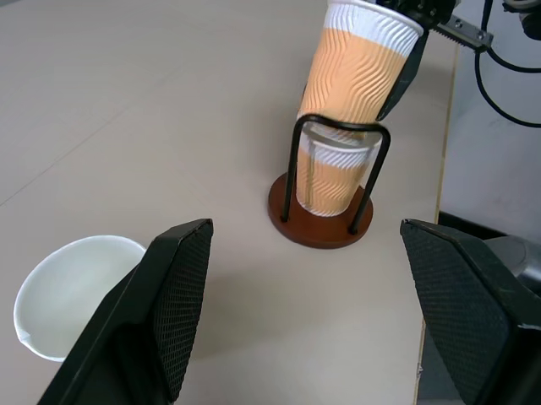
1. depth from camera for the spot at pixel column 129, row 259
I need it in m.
approximately 0.207 meters
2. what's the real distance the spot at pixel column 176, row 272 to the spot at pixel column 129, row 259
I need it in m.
approximately 0.152 meters
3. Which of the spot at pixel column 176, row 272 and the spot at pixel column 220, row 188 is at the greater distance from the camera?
the spot at pixel column 220, row 188
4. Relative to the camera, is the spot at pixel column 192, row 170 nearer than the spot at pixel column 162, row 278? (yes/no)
no
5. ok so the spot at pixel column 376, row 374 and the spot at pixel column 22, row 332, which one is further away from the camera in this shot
the spot at pixel column 376, row 374
